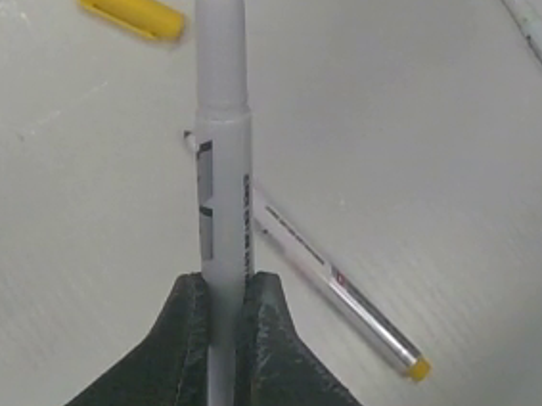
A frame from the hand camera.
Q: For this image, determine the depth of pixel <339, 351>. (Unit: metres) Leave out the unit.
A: 0.289
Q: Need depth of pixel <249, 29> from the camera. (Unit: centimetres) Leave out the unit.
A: 28.9
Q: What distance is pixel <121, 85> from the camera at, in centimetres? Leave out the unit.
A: 27.5
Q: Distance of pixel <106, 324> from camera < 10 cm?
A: no
